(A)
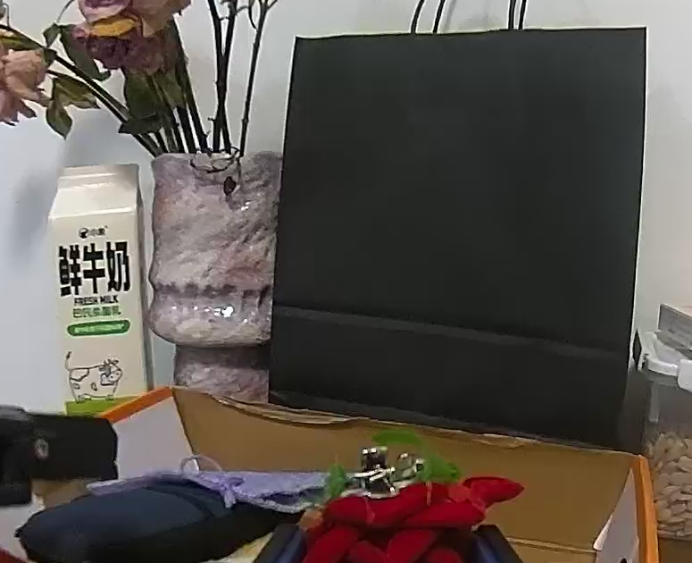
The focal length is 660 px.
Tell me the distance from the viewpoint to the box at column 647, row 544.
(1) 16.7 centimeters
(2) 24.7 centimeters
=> 2
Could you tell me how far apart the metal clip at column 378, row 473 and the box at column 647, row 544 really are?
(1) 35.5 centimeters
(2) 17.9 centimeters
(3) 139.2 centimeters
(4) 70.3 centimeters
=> 2
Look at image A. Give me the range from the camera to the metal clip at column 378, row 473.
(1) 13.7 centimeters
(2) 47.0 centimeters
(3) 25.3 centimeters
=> 1
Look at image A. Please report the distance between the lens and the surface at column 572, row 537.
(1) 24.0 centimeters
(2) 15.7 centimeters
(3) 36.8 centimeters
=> 3
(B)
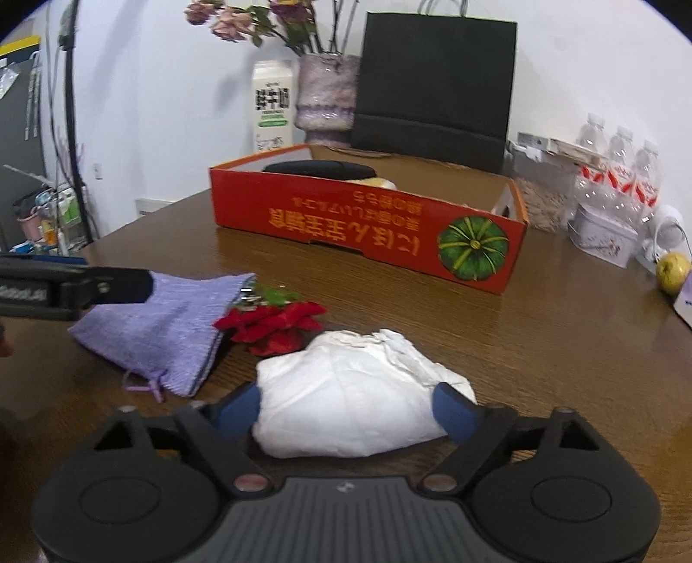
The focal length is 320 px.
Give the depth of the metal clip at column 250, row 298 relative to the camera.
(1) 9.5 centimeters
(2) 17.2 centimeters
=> 2
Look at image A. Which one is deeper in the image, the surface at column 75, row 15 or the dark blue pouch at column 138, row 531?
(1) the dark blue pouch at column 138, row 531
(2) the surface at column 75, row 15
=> 2
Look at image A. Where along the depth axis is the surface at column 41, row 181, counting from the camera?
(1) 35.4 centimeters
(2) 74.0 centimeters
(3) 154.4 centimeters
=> 2
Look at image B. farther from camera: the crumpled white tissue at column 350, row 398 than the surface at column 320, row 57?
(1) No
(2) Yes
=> 1
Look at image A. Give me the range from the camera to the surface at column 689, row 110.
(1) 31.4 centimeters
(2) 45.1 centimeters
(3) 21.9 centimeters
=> 2
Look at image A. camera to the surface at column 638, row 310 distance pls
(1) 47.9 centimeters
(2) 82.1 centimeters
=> 1
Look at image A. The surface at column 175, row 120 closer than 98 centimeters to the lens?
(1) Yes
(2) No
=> 1
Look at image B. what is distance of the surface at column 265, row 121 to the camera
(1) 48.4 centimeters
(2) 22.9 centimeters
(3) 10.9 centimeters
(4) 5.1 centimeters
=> 1
